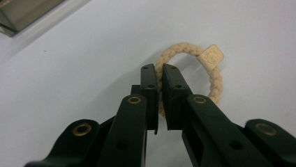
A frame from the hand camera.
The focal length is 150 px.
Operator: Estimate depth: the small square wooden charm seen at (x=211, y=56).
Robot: about 4 in
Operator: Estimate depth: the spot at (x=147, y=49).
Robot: about 5 in
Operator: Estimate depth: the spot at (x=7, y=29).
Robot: about 5 in
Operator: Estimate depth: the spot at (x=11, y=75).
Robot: about 5 in
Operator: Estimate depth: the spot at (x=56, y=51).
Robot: about 5 in
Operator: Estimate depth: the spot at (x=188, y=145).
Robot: about 3 in
